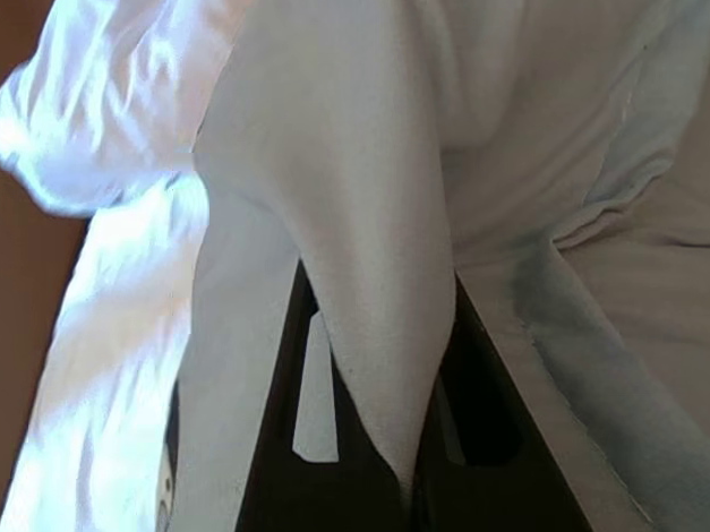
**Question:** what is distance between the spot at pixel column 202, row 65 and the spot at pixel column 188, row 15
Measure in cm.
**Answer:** 6.9

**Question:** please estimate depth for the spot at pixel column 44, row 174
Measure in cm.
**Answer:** 99.8

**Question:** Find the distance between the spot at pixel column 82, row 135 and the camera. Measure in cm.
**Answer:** 93.8

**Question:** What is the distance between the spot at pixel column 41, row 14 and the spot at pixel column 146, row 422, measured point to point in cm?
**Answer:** 196.5

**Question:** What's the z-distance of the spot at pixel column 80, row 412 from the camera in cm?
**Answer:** 90.3

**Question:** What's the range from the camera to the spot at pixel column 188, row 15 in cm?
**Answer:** 89.9

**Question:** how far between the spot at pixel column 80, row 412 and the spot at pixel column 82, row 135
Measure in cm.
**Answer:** 35.9

